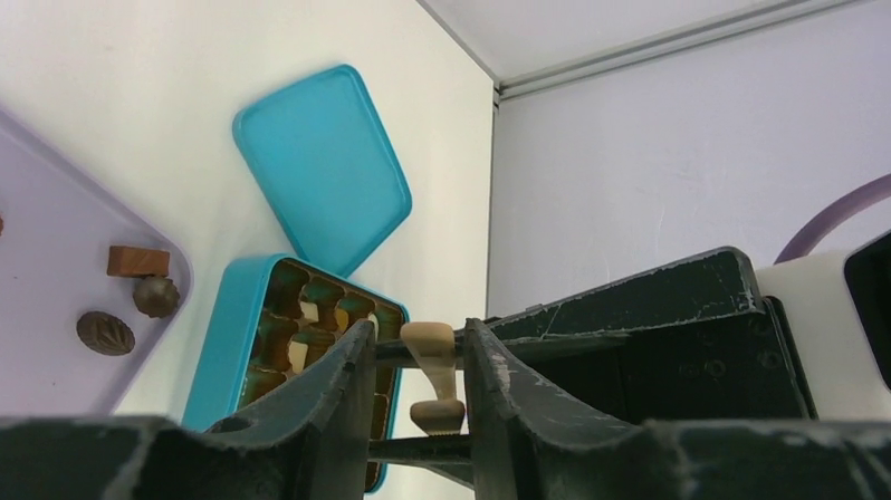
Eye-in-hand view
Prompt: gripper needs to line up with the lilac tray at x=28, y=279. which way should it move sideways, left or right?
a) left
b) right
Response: a

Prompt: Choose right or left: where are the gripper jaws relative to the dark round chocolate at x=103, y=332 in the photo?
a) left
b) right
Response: b

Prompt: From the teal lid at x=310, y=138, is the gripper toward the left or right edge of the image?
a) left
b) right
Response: b

